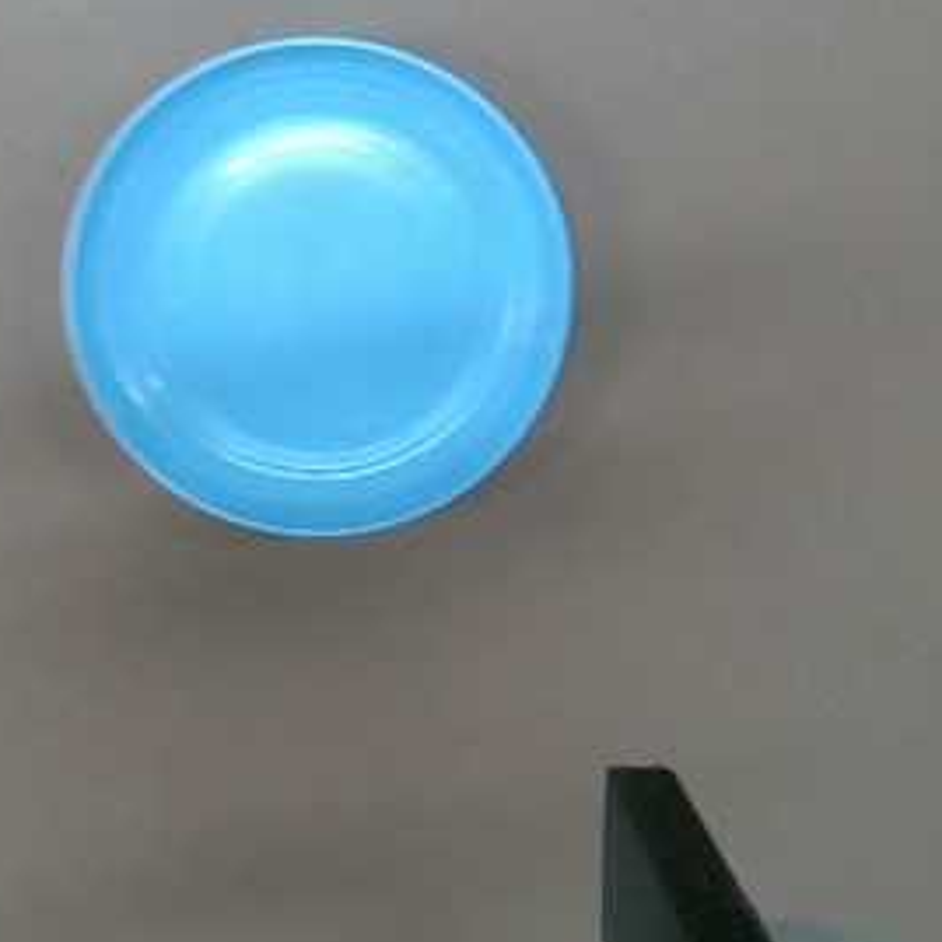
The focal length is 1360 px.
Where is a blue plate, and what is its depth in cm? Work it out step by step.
Pixel: (320, 288)
Opposite edges: (61, 288), (572, 288)
Apparent size = 572 − 61 = 511 px
Real size ≈ 19.9 cm
Distance from the camera = focal length × real size / apparent size = 1360 × 19.9 / 511 = 53.0 cm
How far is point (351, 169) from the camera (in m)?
0.542
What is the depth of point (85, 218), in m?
0.529
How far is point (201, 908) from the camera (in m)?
0.596
